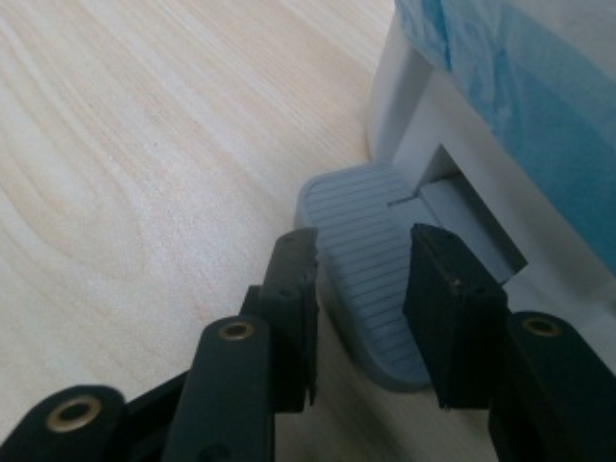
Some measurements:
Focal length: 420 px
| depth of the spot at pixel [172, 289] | 11.6 cm |
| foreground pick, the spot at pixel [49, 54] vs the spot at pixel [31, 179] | the spot at pixel [31, 179] |
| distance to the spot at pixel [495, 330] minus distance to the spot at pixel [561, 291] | -2.4 cm |
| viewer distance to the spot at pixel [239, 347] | 6.3 cm |
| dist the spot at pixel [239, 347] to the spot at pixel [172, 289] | 5.9 cm |
